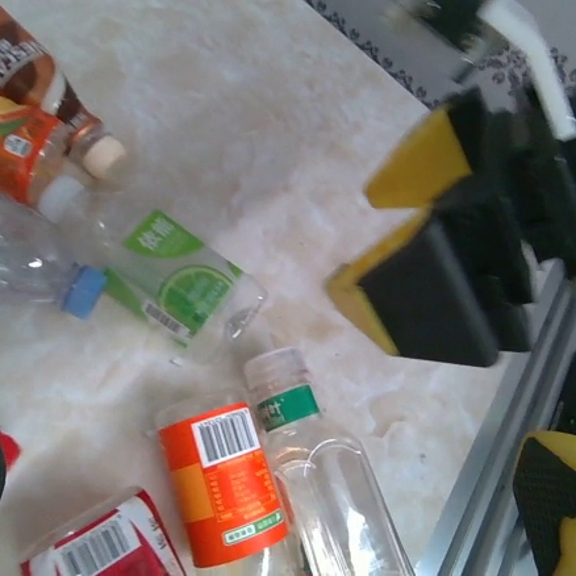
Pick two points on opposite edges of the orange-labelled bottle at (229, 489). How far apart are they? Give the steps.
Physical span ≈ 5.3 cm
Endpoints: (179, 504), (273, 478)
Span in pixels = √((273 - 179)² + (504 - 478)²) = 98 px
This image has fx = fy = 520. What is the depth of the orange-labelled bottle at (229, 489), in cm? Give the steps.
Depth = focal length · physical span / span in pixels = 520 · 5.3 / 98 = 28.1 cm
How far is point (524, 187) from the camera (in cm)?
17.0
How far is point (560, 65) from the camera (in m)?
0.566
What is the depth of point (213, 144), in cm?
46.2
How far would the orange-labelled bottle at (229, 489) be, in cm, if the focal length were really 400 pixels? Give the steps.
Depth = focal length · physical span / span in pixels = 400 · 5.3 / 98 = 21.6 cm
